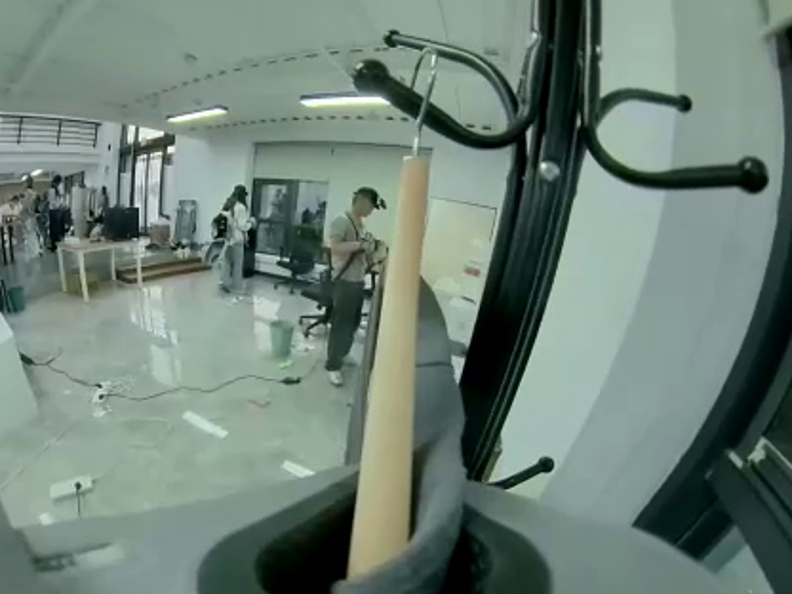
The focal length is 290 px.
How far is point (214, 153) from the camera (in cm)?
449.3
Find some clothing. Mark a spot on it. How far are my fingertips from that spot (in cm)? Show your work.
Where the fingertips would meet: pixel (368, 455), depth: about 10.7 cm
Clothing: pixel (349, 292), depth: about 233.2 cm
Ahead = object depth - fingertip depth = 233.2 - 10.7 = 222.5 cm
Right of the fingertips: about -29.8 cm
Down from the fingertips: about -28.7 cm
Straight-line distance = sqrt(ahead^2 + right^2 + down^2) = sqrt(222.5^2 + (-29.8)^2 + (-28.7)^2) = 226.3 cm
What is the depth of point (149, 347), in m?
2.182
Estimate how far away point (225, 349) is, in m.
2.452
